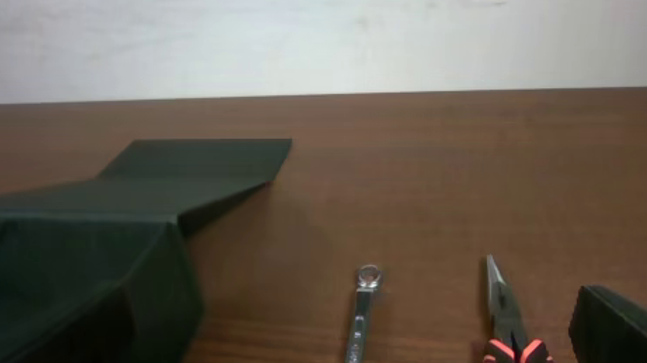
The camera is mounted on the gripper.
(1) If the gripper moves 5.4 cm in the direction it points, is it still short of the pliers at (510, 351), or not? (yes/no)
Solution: Yes
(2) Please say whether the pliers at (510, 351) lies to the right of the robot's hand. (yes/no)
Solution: Yes
